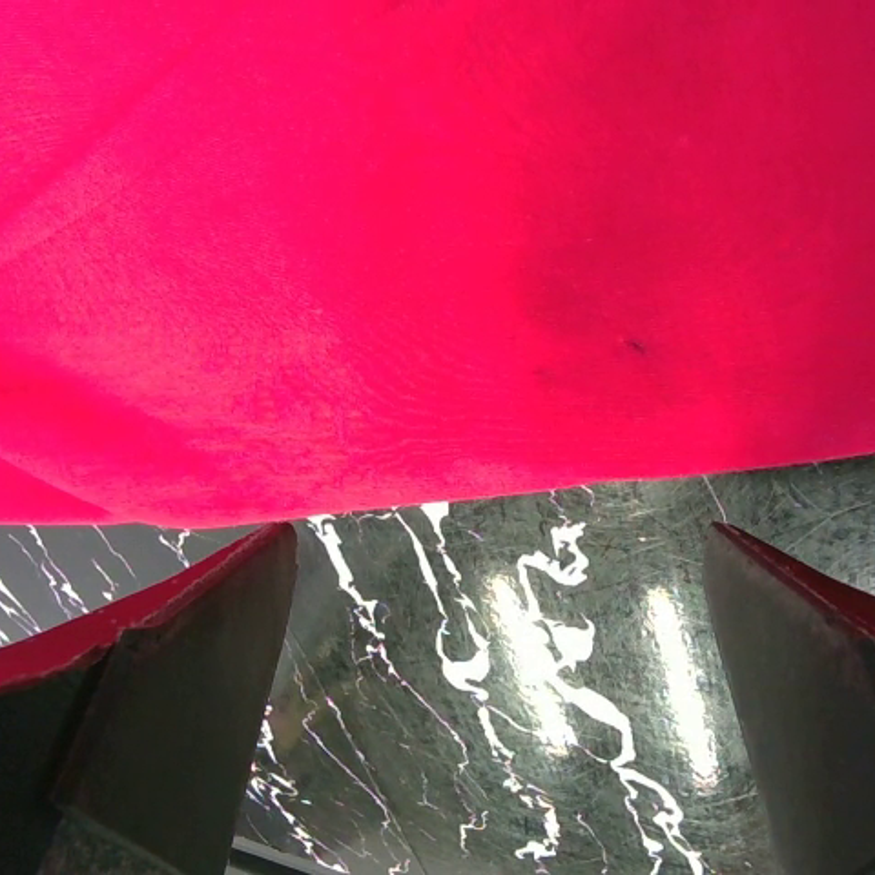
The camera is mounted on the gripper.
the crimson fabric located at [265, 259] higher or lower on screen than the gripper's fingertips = higher
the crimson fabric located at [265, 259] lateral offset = 0.054 metres left
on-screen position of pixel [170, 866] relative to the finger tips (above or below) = below
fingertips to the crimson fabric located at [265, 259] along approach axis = 0.060 metres
